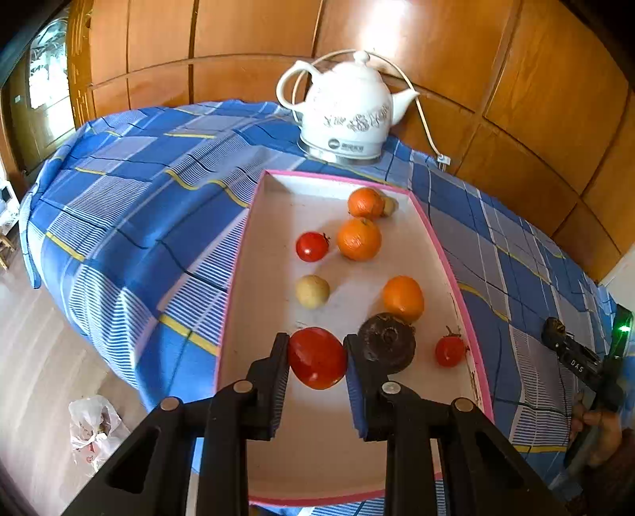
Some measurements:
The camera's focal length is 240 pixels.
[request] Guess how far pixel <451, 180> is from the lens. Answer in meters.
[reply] 0.426 meters
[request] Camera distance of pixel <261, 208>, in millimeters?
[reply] 244 millimeters
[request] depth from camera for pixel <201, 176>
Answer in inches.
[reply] 11.2 inches
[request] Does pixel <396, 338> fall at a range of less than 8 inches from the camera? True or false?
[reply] true
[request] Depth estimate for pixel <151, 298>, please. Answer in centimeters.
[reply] 16.1 centimeters
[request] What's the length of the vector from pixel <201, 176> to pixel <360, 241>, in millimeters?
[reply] 232 millimeters
